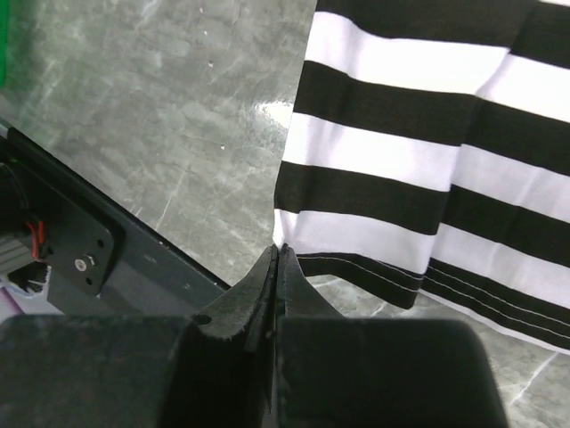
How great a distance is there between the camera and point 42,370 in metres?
0.03

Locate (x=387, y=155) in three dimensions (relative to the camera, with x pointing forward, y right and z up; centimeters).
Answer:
(16.4, 4.5, 2.7)

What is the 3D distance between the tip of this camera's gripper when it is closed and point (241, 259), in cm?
7.9

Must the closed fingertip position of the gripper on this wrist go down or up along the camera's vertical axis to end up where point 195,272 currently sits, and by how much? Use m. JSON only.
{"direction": "down", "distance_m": 0.022}

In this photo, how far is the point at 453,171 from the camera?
0.16 meters

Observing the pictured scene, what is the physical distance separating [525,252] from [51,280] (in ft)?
1.11

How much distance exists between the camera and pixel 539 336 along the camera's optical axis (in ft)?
0.56

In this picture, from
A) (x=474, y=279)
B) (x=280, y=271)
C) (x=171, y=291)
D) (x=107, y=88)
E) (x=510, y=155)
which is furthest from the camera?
(x=171, y=291)

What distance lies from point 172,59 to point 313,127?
0.09 metres

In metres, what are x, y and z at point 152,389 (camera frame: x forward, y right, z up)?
(0.030, -0.012, -0.015)

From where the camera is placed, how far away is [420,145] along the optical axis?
0.16 meters

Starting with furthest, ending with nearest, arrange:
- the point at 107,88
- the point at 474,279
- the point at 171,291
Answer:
the point at 171,291 → the point at 107,88 → the point at 474,279

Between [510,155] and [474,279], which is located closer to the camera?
[510,155]

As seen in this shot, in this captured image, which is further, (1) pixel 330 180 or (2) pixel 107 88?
(2) pixel 107 88

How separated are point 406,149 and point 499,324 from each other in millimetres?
101

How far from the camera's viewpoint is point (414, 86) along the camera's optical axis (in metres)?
0.15

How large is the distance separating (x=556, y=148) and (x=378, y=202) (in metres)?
0.08

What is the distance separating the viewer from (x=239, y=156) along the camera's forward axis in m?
0.20

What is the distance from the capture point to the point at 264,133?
7.48 inches

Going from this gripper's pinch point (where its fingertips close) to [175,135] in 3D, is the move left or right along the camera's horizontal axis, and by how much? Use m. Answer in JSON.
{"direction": "left", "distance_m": 0.065}

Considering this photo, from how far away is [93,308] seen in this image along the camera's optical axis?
0.28m

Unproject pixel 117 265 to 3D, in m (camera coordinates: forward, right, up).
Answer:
(0.260, -0.131, -0.040)

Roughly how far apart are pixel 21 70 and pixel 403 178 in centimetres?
25.9

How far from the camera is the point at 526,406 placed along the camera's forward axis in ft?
0.62

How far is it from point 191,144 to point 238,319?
0.15 meters

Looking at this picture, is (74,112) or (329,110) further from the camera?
(74,112)

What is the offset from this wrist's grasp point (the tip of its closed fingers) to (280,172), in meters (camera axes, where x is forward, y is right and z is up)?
(0.031, -0.001, 0.039)
